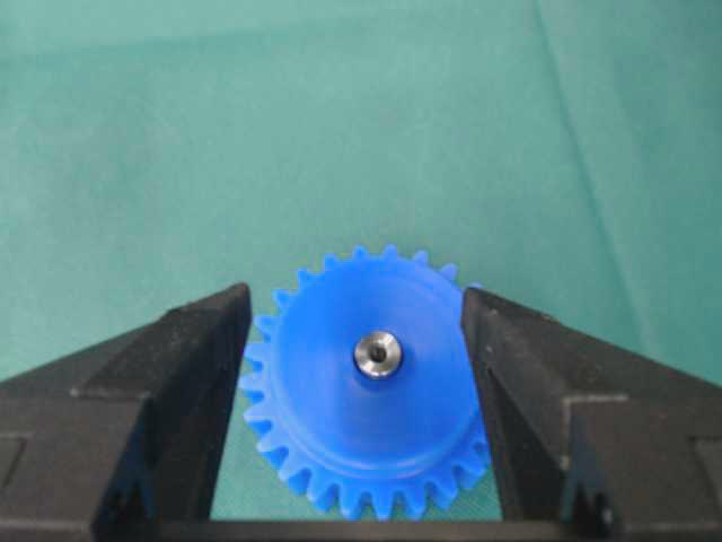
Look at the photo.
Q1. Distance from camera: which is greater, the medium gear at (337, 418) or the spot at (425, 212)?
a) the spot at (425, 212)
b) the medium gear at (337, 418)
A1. a)

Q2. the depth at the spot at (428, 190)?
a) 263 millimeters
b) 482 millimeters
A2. a)

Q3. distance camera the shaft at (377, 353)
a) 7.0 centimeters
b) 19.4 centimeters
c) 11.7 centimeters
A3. b)

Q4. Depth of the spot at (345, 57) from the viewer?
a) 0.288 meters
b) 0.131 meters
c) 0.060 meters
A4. a)

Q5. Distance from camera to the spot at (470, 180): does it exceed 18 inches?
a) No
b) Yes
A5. a)

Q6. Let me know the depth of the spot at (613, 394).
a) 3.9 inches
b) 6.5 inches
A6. a)

